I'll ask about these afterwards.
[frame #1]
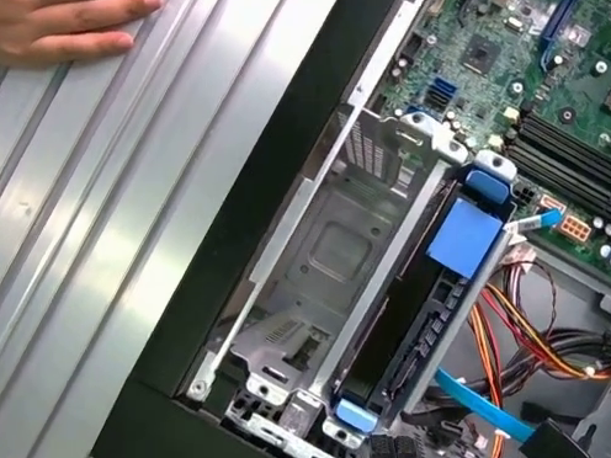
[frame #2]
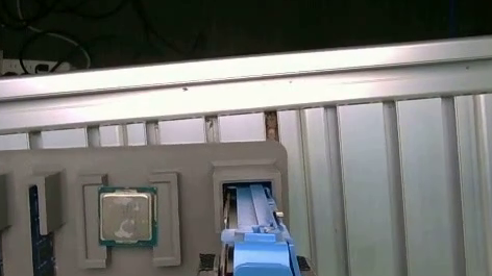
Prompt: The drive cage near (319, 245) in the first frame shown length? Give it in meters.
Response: Roughly 0.139 m at its longest.

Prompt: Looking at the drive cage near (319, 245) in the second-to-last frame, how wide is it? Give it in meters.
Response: About 0.085 m, judging by the image.

